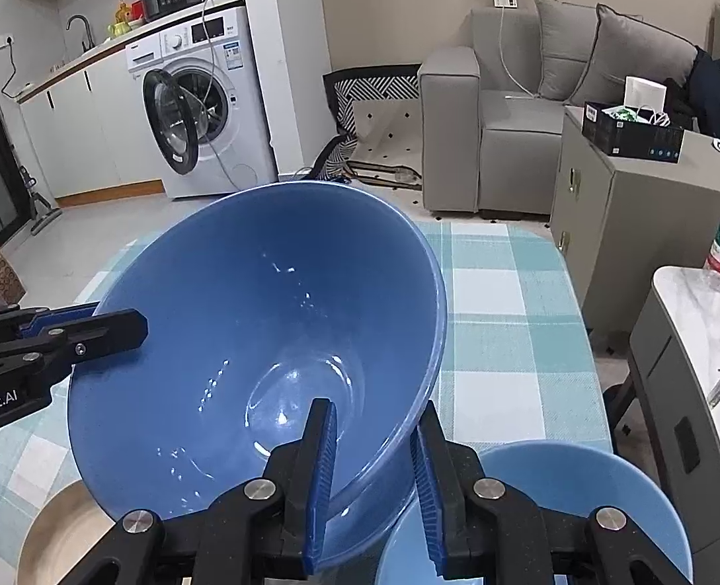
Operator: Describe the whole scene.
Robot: Black gripper jaws are at work over a table with a teal and white checked cloth, where there are blue bowls and a beige round item. Behind the table is a home interior with a front-loading washing machine under a counter on the left and a grey sofa with cushions on the right. A grey cabinet with a tissue box on top stands near the sofa.
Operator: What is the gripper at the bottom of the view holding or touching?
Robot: The rim of a blue bowl
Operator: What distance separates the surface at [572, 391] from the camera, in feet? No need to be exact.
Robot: Its depth is about 1 foot.
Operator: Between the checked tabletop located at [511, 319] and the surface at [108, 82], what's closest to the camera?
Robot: The checked tabletop located at [511, 319] is the nearer one.
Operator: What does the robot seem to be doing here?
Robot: It seems to be picking up or moving a bowl at a table.
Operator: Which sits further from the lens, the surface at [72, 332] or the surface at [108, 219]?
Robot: The surface at [108, 219] is deeper.
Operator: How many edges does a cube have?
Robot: Twelve
